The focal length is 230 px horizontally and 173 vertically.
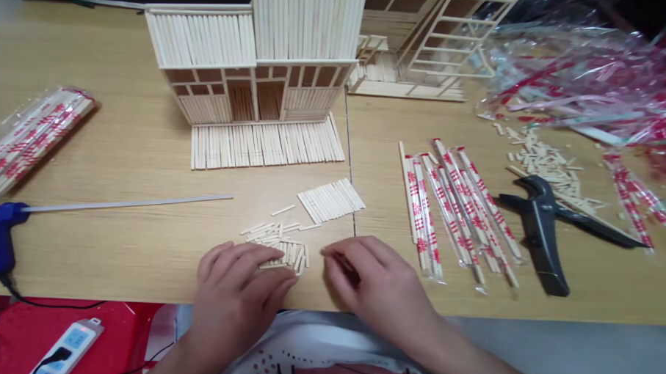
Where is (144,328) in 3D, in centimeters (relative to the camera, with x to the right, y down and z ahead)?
(-39.9, 41.1, 39.7)

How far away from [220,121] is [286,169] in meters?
0.131

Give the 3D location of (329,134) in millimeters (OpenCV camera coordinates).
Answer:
(-9, -102, 357)

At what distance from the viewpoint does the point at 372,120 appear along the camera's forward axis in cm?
40.2

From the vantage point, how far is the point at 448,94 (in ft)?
1.493

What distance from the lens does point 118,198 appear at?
23.5cm

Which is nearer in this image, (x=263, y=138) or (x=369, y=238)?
(x=369, y=238)

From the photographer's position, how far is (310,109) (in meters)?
0.330

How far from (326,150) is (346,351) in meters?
0.319

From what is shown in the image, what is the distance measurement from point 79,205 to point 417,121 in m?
0.513

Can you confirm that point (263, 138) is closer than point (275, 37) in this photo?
No

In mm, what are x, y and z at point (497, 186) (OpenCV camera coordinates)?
(219, 0, 411)

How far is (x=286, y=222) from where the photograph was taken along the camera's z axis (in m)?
0.283

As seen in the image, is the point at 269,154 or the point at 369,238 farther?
the point at 269,154

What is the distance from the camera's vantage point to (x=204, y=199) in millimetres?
268

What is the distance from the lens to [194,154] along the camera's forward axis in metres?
0.281

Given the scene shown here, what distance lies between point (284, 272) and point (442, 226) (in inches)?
8.85

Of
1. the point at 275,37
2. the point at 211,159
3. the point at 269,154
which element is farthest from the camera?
the point at 269,154

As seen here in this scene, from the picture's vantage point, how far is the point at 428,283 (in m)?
0.308

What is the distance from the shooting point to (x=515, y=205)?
0.399 meters

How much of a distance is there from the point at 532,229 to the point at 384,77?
14.21 inches

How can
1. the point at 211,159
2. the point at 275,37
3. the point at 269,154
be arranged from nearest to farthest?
the point at 275,37, the point at 211,159, the point at 269,154

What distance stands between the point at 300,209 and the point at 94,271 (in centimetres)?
26.3
